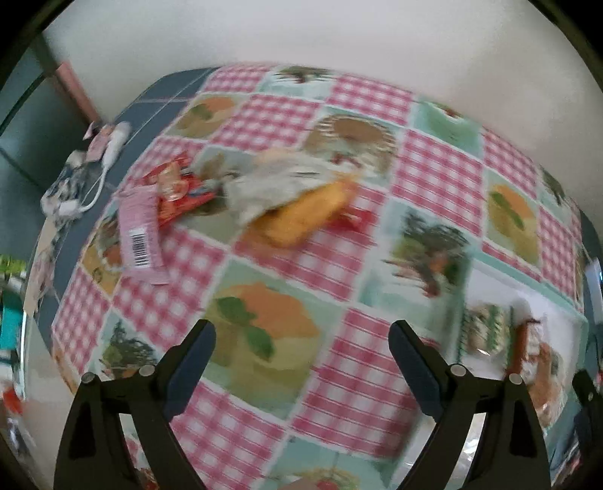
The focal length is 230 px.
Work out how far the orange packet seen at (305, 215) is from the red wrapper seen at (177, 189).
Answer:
It comes to 15.0 cm.
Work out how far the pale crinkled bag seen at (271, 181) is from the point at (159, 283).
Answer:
It comes to 15.9 cm.
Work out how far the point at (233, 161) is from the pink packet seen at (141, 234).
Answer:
It comes to 14.1 cm.
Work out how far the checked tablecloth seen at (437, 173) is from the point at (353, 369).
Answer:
It comes to 24.0 cm.
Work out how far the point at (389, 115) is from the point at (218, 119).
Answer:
It comes to 25.8 cm.
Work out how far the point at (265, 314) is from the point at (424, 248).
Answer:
It comes to 16.6 cm.
